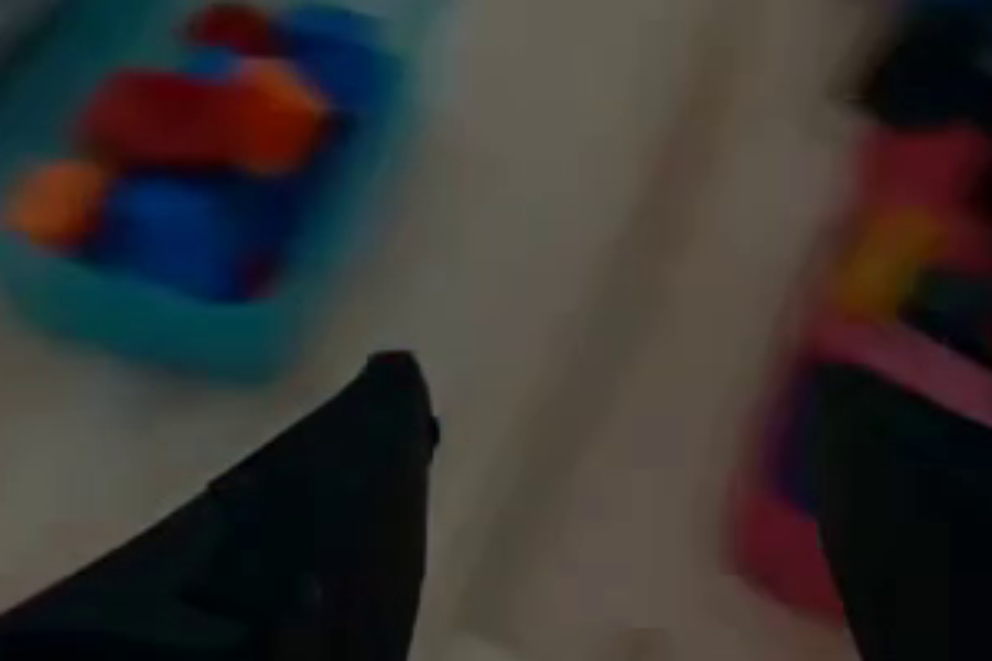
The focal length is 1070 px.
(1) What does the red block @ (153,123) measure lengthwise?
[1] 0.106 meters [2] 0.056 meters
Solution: [2]
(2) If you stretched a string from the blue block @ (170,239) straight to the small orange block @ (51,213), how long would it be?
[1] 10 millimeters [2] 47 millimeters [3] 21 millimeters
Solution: [2]
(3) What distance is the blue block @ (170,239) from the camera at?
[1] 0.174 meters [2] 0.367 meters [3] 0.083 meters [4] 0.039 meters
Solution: [2]
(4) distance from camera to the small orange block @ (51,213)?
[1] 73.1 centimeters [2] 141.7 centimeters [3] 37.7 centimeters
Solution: [3]
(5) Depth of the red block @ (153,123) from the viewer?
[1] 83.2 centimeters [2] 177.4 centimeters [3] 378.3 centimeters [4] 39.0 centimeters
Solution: [4]
